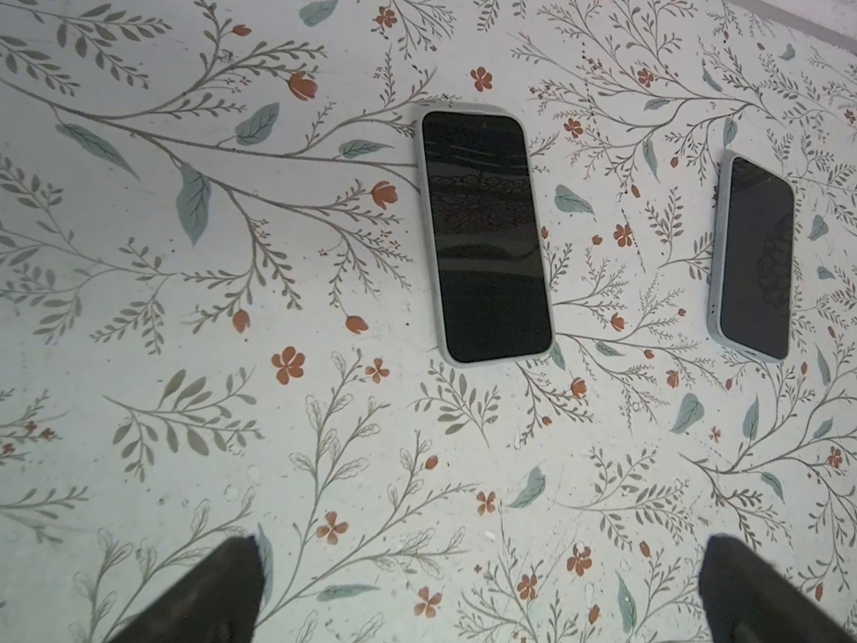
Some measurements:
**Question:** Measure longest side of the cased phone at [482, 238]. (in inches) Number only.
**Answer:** 5.9

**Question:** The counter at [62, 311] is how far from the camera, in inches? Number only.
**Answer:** 8.5

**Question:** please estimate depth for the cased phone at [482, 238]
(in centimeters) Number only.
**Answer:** 29.0

